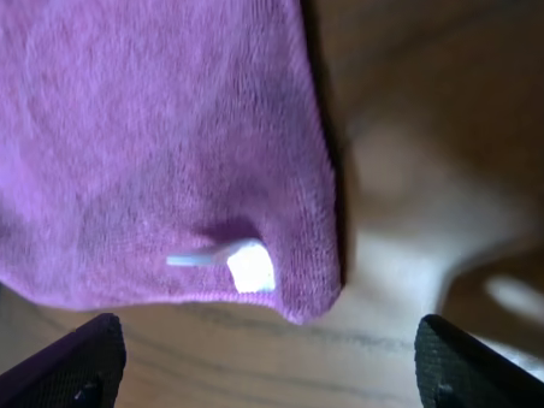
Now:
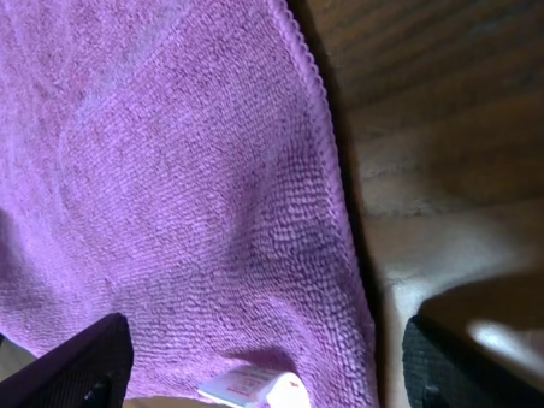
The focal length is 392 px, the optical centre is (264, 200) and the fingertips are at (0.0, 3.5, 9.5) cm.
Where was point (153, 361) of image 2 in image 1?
[124, 250]
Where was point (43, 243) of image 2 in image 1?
[12, 169]
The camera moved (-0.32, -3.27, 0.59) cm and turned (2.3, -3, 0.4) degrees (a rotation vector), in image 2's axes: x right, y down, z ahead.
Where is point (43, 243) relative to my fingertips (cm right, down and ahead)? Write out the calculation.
Match in image 1: (12, 169)
Lens distortion: small
With the camera's turn undone = (12, 169) rotated by (-2.3, 3, -0.4) degrees = (40, 187)
Disparity in y = 187 - 243 = -56 px
Pixels from centre = 187 - 200 = -13 px
Depth = (focal length * move down - pixels from centre * move ahead) / disparity = (392 * (-3.27) - (-13) * 0.59) / (-56) = (-1281.84 - (-7.67)) / (-56) = -1274.17 / (-56) = 22.8 cm
Right of the camera = (x - centre x) * depth / focal length = (43 - 264) * 22.8 / 392 = -12.9 cm
Down from the camera = (y - centre y) * depth / focal length = (243 - 200) * 22.8 / 392 = 2.5 cm
From the fingertips = (right, down, depth) - fingertips = (-12.9, 2.5, 22.8) - (0.0, 3.5, 9.5) = (-12.9, -1.0, 13.3) cm
Between the fingers? no
